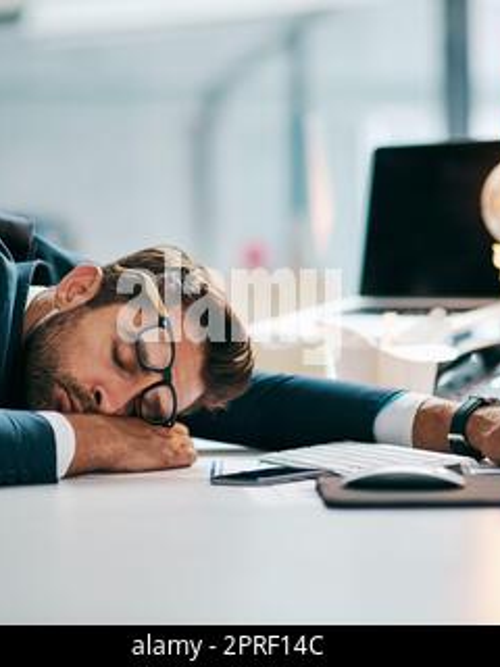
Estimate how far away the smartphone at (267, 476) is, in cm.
139.6
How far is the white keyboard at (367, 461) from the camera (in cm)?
148.1
